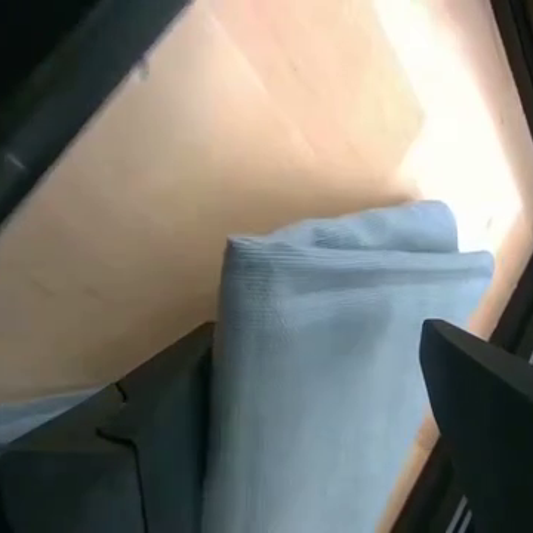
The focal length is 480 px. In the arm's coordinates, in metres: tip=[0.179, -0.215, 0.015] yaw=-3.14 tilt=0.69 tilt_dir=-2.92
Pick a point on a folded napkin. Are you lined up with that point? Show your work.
Folded napkin: pixel (322, 356)
Where the gripper would land, going straight down: (324, 345)
Gap right in the picture ≈ -0.001 m
Gap up in the picture ≈ -0.003 m
Picture right, in the arm's axes = (cos(yaw), sin(yaw)) = (cos(-3.14), sin(-3.14)) = (-1.000, -0.002)
Picture up, in the arm's axes = (-sin(yaw), cos(yaw)) = (0.002, -1.000)
Move = gap right × picture right + gap up × picture up = -0.001 × (-1.000, -0.002) + (-0.003) × (0.002, -1.000) = (0.001, 0.003) m
Target = tip + move = (0.179, -0.215) + (0.001, 0.003) = (0.180, -0.212) m
Distance to move = √(0.001² + 0.003²) = 0.003 m
Lined up (within 0.02 m)? 0.003 < 0.02, so yes
